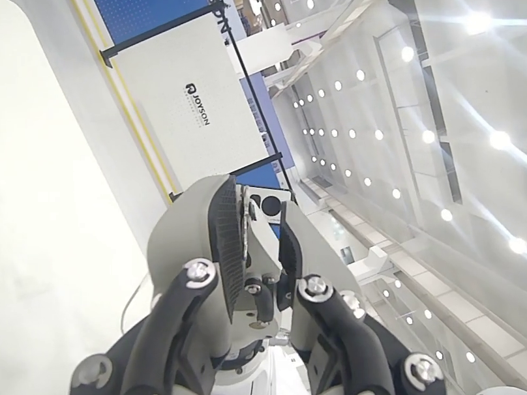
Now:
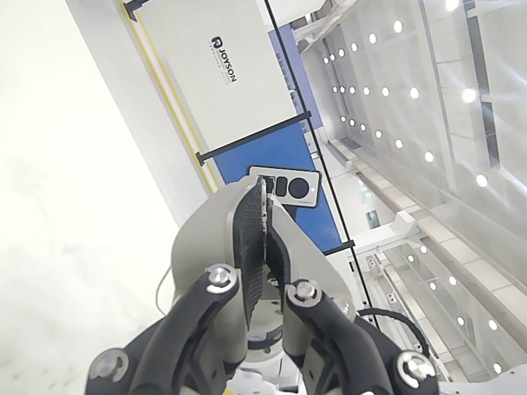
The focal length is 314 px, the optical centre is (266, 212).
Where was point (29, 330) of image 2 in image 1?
out of view
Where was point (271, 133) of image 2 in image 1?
[244, 174]
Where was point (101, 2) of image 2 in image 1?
[78, 50]
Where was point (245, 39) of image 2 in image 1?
[218, 85]
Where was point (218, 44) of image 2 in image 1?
[191, 90]
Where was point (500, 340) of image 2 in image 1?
[477, 372]
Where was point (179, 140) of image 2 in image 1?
[153, 182]
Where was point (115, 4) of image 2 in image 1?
[92, 52]
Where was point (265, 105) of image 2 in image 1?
[238, 146]
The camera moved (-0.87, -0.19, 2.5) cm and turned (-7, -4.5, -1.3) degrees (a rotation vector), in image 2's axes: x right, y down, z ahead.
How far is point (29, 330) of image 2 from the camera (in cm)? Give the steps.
In image 1: out of view, so can't triangulate
Depth ~ 25.7 cm
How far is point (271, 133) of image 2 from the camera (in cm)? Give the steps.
In image 1: (244, 174)
Lens distortion: small
Corrected for the turn = (244, 174) rotated by (7, 4.5, 1.3) degrees = (270, 134)
Shift in x = 270 - 271 = -1 px, too small to triangulate
Depth ~ 300.9 cm
